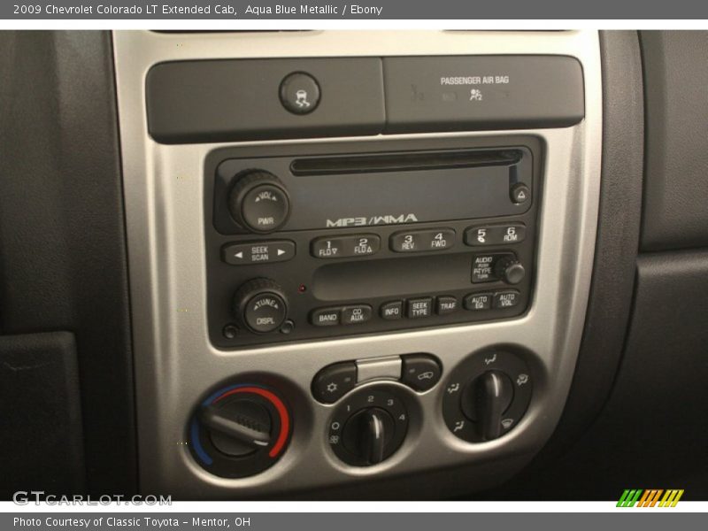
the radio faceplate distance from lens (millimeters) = 740
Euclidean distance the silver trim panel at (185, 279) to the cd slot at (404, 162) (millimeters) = 135
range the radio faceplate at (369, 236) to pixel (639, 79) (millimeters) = 184
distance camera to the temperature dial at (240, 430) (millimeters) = 766
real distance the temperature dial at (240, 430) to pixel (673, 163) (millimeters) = 296
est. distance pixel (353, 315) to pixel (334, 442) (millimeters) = 85
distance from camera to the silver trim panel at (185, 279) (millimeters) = 714
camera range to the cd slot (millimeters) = 742
